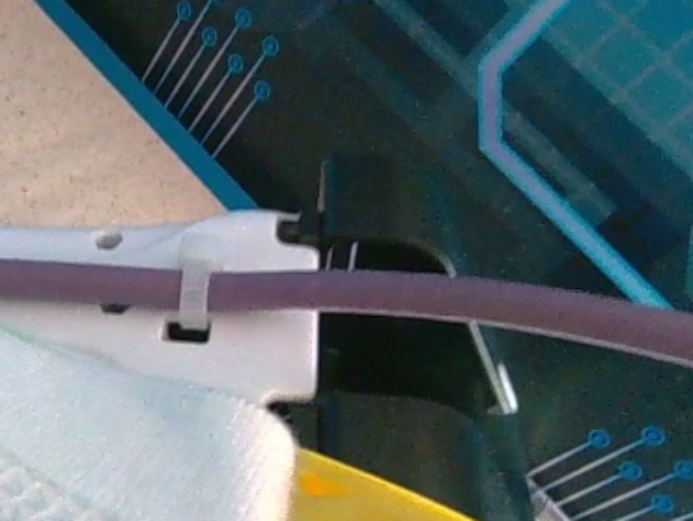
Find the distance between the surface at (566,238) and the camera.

60.0 centimetres

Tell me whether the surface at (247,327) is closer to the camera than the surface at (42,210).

Yes

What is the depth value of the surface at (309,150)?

67.1 centimetres

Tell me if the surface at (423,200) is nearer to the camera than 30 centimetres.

Yes

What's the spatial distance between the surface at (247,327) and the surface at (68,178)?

50.9 centimetres

